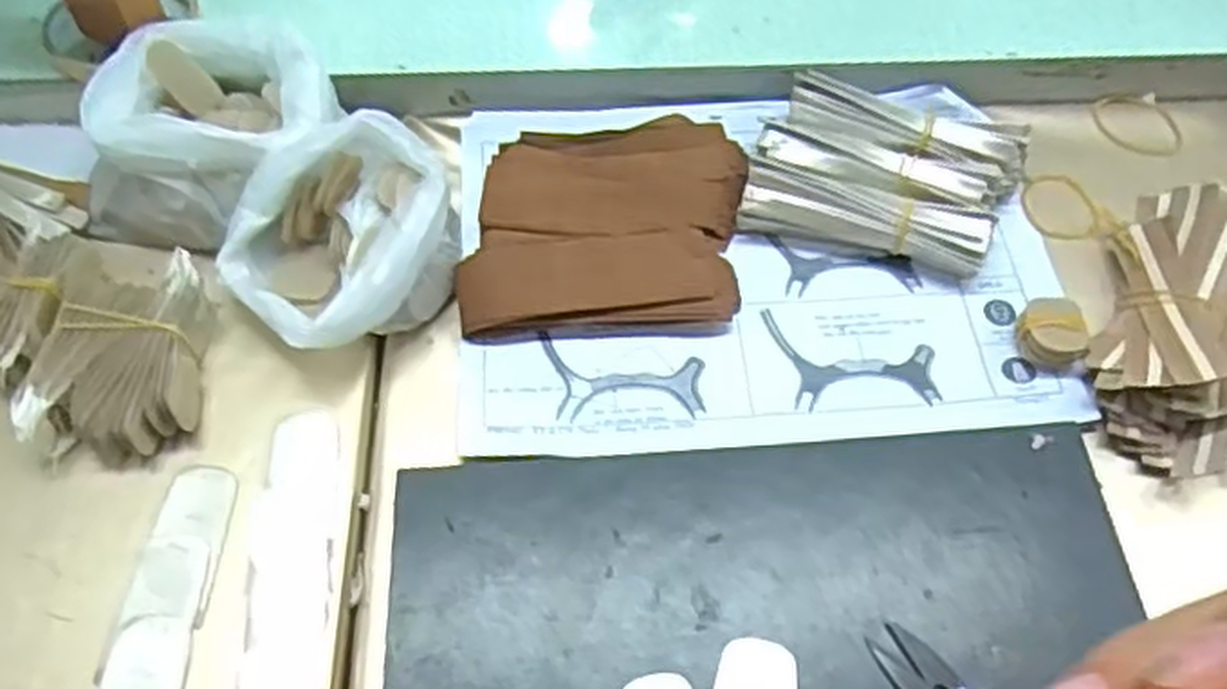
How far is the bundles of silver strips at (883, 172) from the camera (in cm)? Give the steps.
Edges: (756, 139), (1009, 196)
Real span ≈ 13.5 cm
Span in pixels = √((1009 - 756)² + (196 - 139)²) = 259 px
Focal length ≈ 1020 px
Depth = focal length · real span / span in pixels = 1020 · 13.5 / 259 = 53.2 cm
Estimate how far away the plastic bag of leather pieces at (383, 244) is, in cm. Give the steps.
Edges: (216, 256), (459, 256)
Real span ≈ 11.7 cm
Span in pixels = 459 - 216 = 243 px
Depth = focal length · real span / span in pixels = 1020 · 11.7 / 243 = 49.1 cm
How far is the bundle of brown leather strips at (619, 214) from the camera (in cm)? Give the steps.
Edges: (455, 278), (736, 278)
Real span ≈ 14.4 cm
Span in pixels = 736 - 455 = 281 px
Depth = focal length · real span / span in pixels = 1020 · 14.4 / 281 = 52.3 cm
